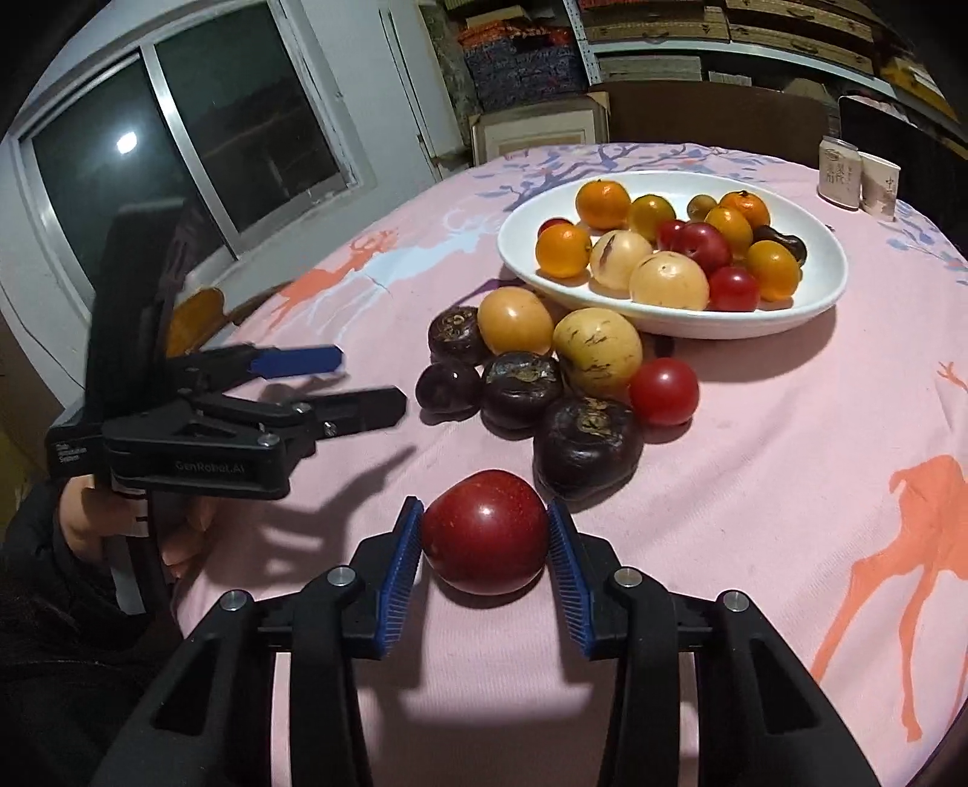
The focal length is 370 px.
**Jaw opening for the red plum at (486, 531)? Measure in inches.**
roughly 1.6 inches

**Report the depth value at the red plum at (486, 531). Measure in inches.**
The camera is 4.0 inches from the red plum at (486, 531).

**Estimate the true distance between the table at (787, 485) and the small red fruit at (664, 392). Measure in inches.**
My estimate is 2.6 inches.

